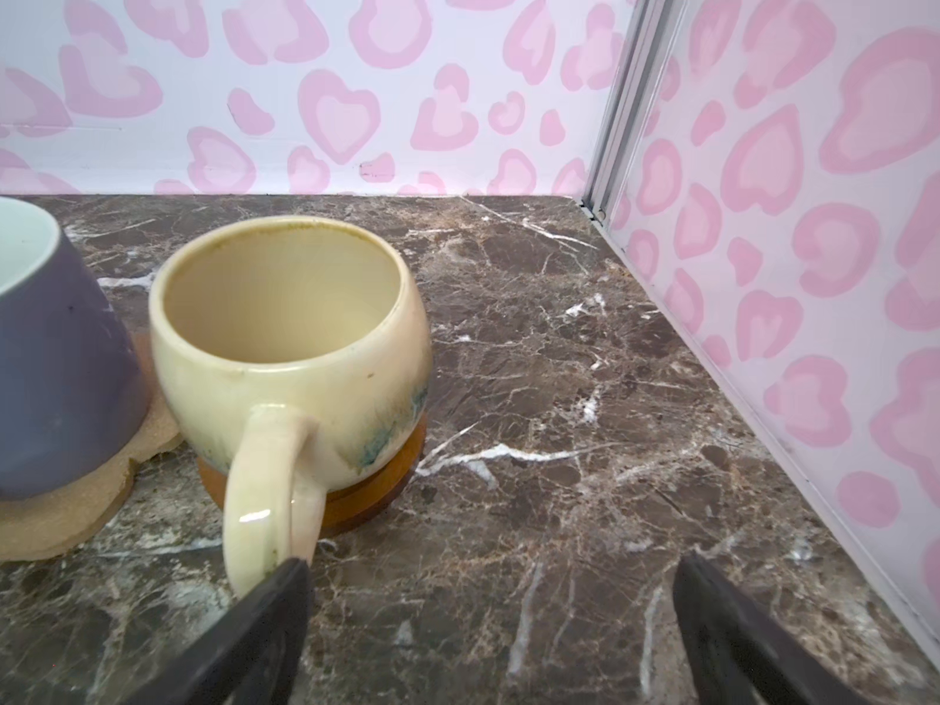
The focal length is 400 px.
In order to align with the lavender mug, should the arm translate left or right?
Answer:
Left
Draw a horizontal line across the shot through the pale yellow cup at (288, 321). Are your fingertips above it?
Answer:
No
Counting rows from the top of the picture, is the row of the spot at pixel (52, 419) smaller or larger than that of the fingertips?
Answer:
Smaller
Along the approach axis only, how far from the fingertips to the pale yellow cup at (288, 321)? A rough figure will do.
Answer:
117 mm
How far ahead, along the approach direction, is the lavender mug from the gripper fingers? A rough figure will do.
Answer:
66 mm
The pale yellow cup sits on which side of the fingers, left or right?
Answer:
Left
